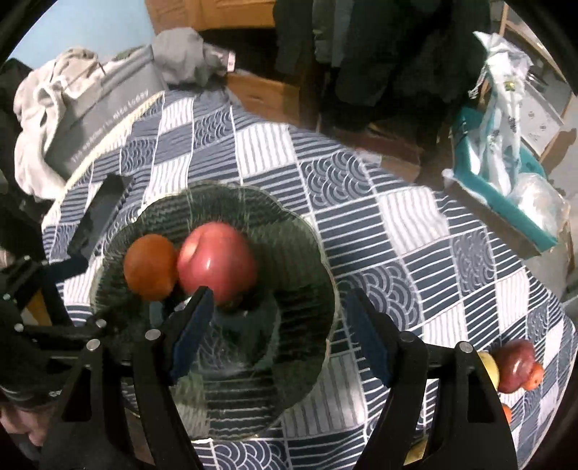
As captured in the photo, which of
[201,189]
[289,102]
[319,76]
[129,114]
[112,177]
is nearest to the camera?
[201,189]

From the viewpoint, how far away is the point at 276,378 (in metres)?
0.17

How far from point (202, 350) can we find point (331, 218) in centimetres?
19.1

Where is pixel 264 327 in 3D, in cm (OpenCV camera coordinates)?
(-1.4, 8.8, 19.8)

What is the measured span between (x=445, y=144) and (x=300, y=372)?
0.53 metres

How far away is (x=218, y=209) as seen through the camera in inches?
10.13

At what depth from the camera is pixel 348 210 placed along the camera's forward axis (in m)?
0.23

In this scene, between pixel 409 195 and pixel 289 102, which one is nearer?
pixel 409 195

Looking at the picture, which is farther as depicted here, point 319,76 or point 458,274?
point 319,76

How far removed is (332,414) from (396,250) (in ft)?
0.55

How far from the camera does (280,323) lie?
0.649 feet

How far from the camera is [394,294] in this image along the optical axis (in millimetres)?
182

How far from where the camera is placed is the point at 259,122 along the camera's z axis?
282mm

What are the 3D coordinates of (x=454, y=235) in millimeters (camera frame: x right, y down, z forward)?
(200, 2, 197)

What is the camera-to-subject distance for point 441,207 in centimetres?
20.9

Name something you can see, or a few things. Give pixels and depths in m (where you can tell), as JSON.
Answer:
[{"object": "orange fruit", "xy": [150, 267], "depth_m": 0.182}, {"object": "dark red apple", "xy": [514, 365]}, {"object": "teal box", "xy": [506, 202]}]

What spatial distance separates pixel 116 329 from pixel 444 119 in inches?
25.11

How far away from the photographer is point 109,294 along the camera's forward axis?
0.667 ft
